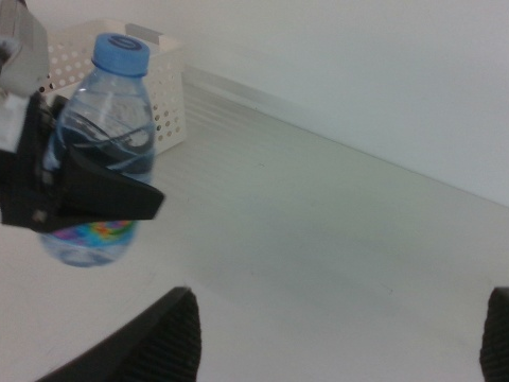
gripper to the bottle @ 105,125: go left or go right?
left
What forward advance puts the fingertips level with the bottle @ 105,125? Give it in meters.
0.18
